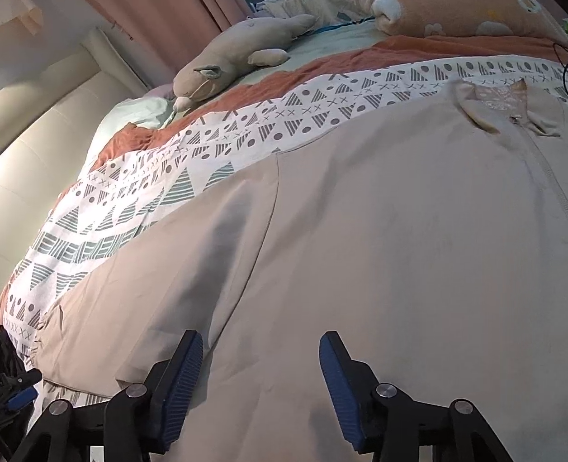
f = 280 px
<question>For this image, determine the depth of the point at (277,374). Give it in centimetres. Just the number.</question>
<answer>21.0</answer>
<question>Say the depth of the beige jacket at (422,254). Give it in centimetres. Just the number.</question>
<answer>23.4</answer>
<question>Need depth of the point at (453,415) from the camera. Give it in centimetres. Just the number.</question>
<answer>6.6</answer>
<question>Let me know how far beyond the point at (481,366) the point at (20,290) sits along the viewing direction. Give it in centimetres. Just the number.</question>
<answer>32.2</answer>
